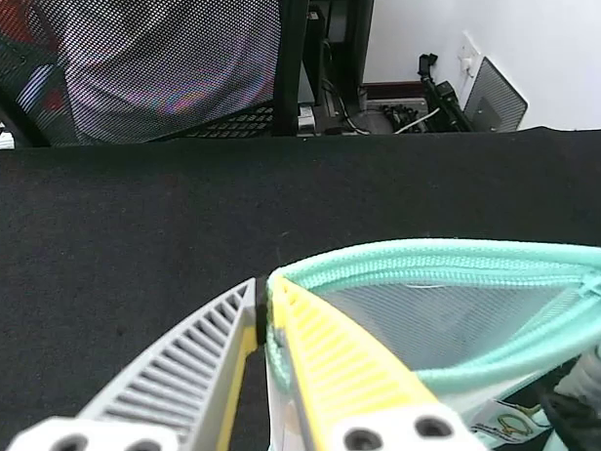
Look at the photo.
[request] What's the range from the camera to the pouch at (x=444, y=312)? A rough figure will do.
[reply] 163mm
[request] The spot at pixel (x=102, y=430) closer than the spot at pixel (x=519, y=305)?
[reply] yes
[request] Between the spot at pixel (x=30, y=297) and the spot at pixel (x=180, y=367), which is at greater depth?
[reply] the spot at pixel (x=30, y=297)
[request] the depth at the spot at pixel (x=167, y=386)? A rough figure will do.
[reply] 93mm
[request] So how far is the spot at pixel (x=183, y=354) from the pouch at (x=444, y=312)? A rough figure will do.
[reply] 100mm
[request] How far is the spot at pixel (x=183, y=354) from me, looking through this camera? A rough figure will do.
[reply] 102mm
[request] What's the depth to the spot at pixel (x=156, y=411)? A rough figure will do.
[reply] 87mm
